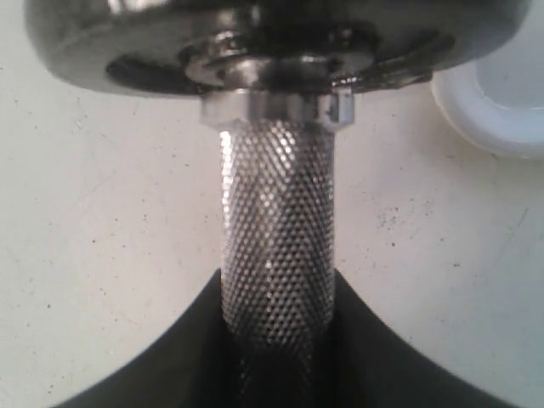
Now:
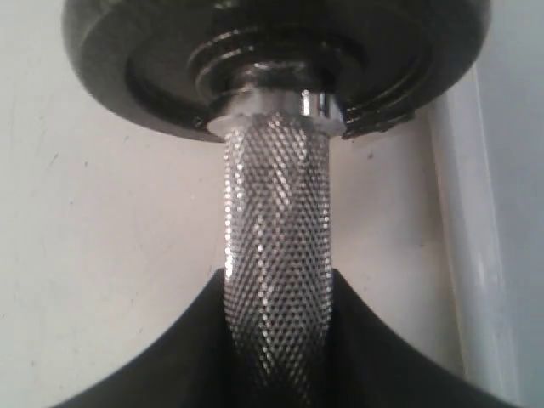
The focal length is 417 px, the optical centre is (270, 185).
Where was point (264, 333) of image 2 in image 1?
moved
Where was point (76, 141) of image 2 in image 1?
out of view
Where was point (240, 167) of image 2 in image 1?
moved
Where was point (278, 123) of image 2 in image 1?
moved
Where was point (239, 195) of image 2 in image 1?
moved
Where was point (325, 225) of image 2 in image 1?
moved
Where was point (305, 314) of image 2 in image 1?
moved
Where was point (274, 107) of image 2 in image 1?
moved
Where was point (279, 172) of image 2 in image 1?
moved
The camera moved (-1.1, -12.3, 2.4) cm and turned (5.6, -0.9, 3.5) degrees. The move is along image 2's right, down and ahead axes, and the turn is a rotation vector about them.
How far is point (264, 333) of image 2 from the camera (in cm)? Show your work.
Same point in image 1: it moved, so can't triangulate
Depth by eye ≈ 8.1 cm
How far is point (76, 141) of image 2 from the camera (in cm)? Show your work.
Same point in image 1: out of view, so can't triangulate
Depth by eye ≈ 17.7 cm
